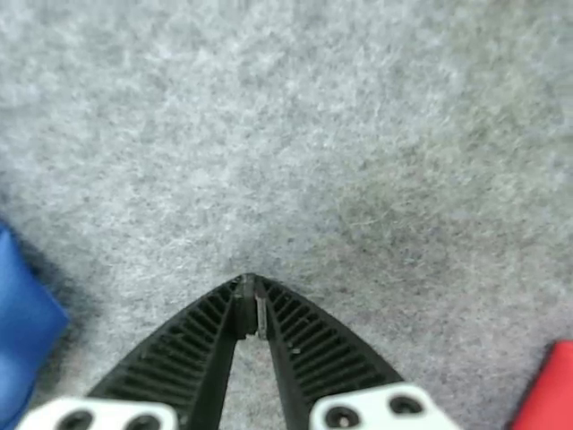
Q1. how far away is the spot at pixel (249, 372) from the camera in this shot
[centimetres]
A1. About 12.9 centimetres

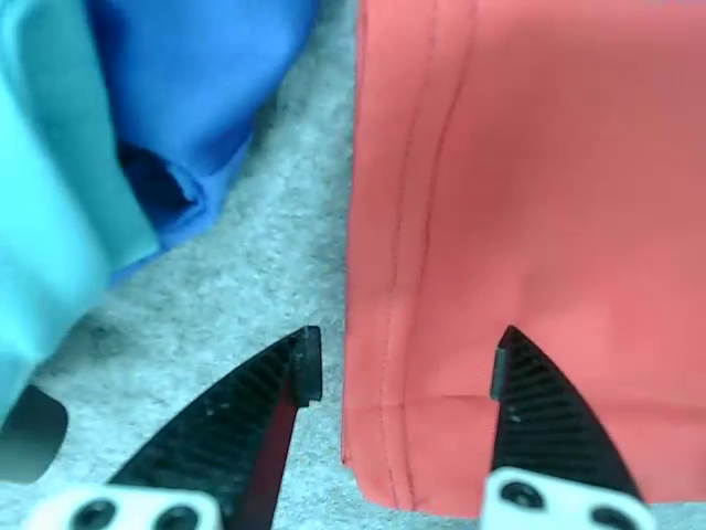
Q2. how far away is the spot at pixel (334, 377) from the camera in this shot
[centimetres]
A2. About 14.5 centimetres

